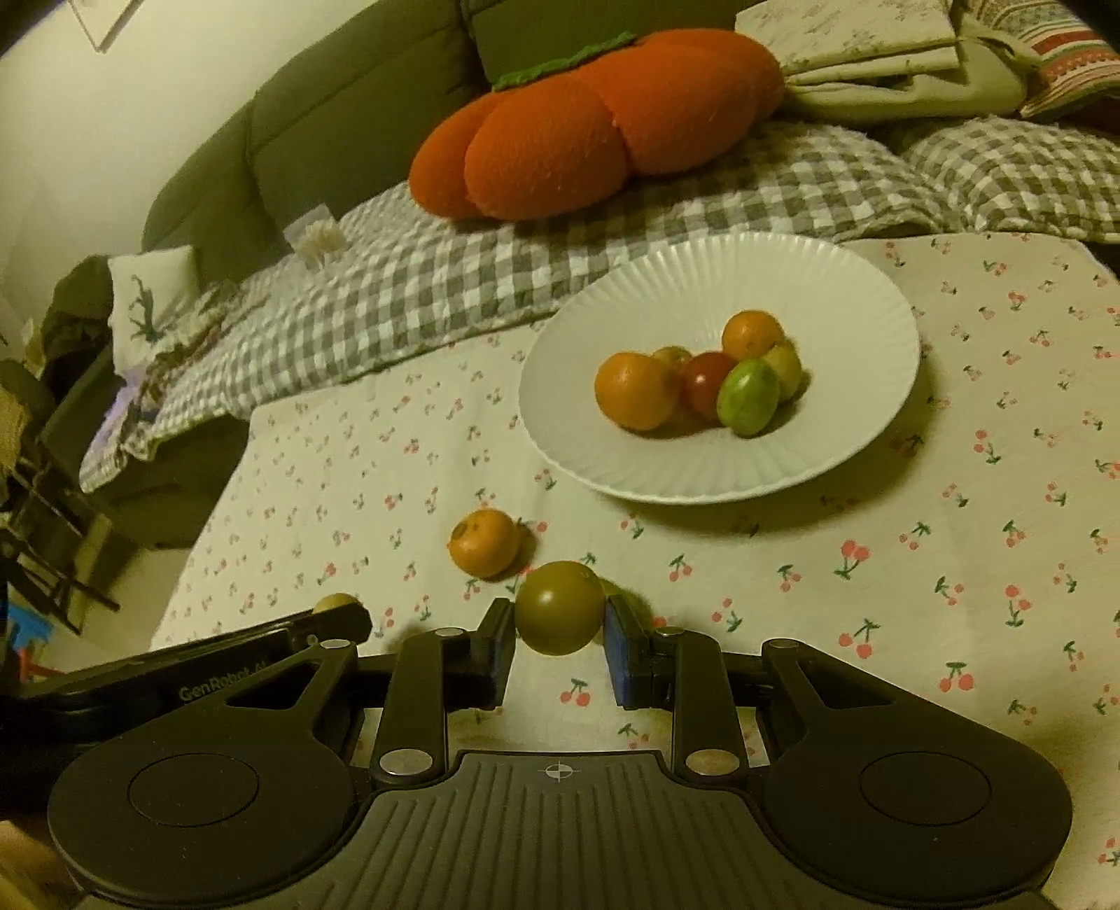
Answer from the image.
- Relative to the brownish-green tomato located at (x=558, y=611), is the green fruit located at (x=752, y=390) farther from or closer to the camera?
1: farther
2: closer
- 1
- If a person carried the brownish-green tomato located at (x=558, y=611) to the white plate located at (x=845, y=314), would they be moving it farther from the camera or closer to the camera?
1: closer
2: farther
- 2
- How far should the orange located at (x=635, y=386) move left/right, up/down and forward/back, in the camera's frame, to reach where the brownish-green tomato located at (x=558, y=611) is?
1: right 3.5 centimetres; down 7.8 centimetres; back 10.2 centimetres
2: left 3.5 centimetres; up 7.8 centimetres; back 10.2 centimetres
3: right 3.5 centimetres; up 7.8 centimetres; back 10.2 centimetres
4: left 3.5 centimetres; down 7.8 centimetres; back 10.2 centimetres
- 4
- Going by the photo, to move the brownish-green tomato located at (x=558, y=611) to where the white plate located at (x=845, y=314) is, would you go right or left?
1: left
2: right
- 2
- Toward the green fruit located at (x=752, y=390): must the brownish-green tomato located at (x=558, y=611) shift left or right in the frame?
1: right
2: left
- 1
- I'm curious, is the orange located at (x=635, y=386) narrower than 2 centimetres?
1: No
2: Yes
- 1
